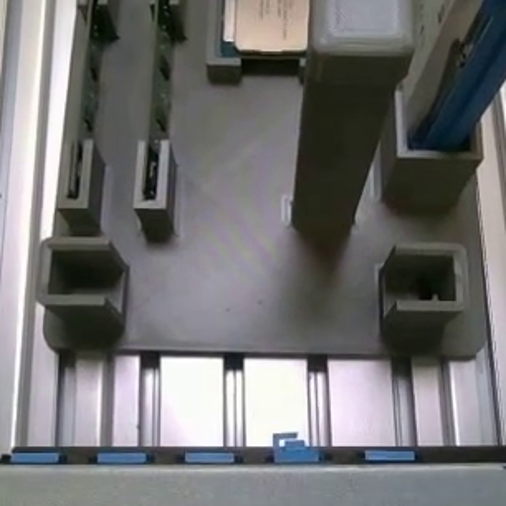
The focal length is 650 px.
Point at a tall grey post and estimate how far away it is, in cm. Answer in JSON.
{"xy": [359, 55], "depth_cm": 18.5}
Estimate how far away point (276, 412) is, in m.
0.30
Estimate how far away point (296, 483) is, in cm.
12.5
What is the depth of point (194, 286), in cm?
31.3
